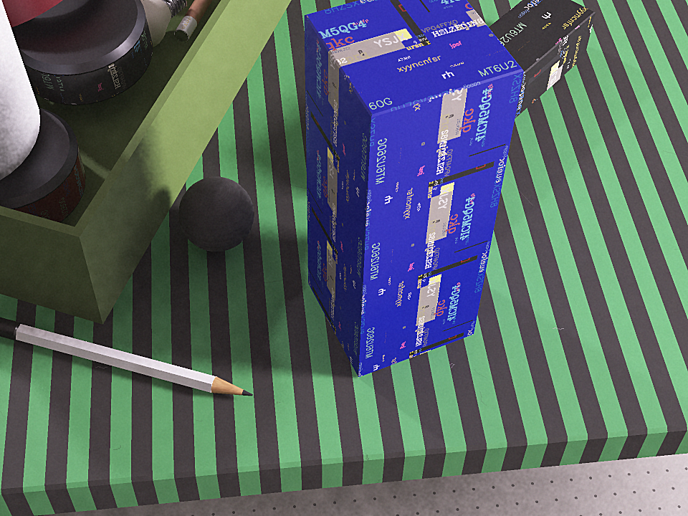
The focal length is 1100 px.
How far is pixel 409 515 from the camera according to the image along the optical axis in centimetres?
119.1

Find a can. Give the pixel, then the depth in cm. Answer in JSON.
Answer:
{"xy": [85, 49], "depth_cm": 65.7}

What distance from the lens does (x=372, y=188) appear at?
46.9cm

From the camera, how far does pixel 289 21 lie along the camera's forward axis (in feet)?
2.515

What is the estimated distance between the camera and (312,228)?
574 millimetres

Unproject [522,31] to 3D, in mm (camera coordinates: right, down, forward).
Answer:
(114, -145, 704)

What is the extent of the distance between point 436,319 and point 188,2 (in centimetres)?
33.1

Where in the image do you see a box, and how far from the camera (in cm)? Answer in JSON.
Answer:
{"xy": [403, 170], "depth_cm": 46.9}

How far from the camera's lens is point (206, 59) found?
649 millimetres

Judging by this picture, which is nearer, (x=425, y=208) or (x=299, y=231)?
(x=425, y=208)

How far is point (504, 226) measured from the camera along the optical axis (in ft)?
2.141

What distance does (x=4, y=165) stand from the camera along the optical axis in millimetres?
610

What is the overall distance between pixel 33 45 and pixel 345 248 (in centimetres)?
26.0

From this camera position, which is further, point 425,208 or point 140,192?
point 140,192

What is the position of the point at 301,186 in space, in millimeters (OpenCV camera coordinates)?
(-26, -43, 669)

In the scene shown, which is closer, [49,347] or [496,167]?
[496,167]

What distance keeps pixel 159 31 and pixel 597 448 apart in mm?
386

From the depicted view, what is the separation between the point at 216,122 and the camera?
696 millimetres

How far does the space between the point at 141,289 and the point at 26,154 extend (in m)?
0.101
